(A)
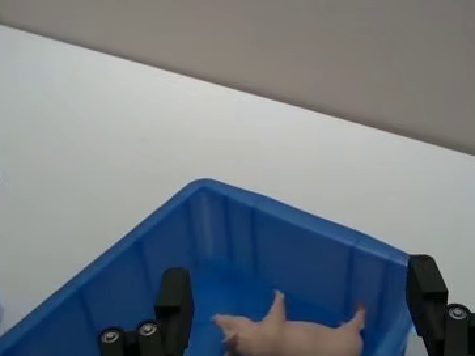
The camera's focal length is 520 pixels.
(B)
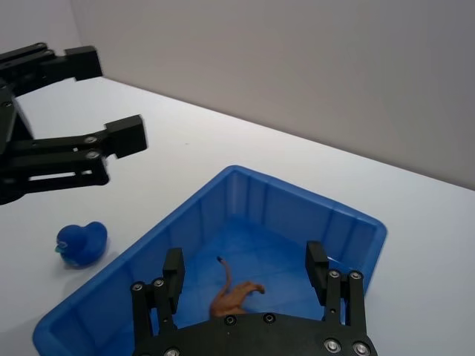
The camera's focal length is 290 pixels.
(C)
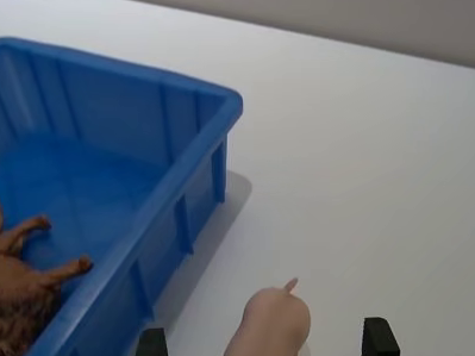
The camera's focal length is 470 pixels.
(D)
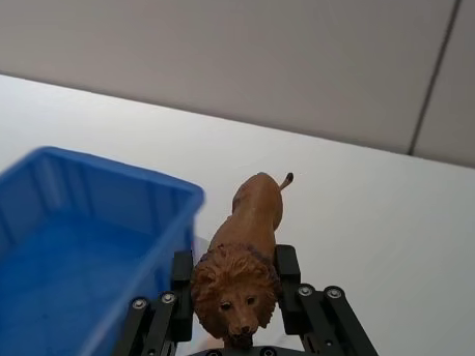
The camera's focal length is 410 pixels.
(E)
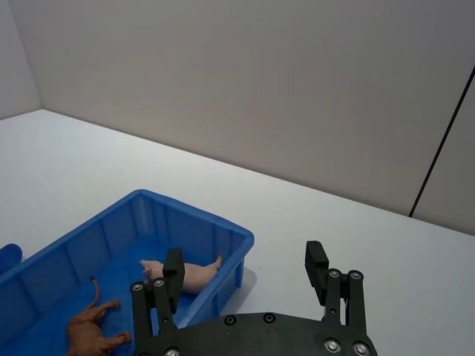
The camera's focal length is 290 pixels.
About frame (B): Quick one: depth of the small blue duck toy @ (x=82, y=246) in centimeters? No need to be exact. 30 cm
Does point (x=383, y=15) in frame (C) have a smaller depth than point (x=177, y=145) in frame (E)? yes
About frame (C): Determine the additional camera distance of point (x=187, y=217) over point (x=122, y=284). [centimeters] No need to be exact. 5 cm
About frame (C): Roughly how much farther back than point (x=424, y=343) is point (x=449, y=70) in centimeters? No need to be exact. 21 cm
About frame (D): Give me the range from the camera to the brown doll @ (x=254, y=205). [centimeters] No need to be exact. 18 cm
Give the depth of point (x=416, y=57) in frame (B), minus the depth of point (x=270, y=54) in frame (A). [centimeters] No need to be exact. -19 cm
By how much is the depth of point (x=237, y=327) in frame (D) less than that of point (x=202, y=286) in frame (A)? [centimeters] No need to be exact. 25 cm
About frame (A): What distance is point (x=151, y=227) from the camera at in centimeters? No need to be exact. 34 cm
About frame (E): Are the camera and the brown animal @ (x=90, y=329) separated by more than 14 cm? yes
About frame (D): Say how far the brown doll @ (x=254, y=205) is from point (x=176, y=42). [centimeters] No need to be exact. 42 cm
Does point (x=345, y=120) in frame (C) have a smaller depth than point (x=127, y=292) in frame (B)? no
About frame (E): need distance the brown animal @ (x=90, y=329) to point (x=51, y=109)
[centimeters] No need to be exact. 78 cm
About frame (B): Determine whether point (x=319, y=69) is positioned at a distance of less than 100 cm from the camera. yes
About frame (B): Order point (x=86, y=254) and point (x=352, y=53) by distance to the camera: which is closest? point (x=86, y=254)
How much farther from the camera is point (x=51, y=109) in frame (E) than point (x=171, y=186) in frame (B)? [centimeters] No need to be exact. 43 cm
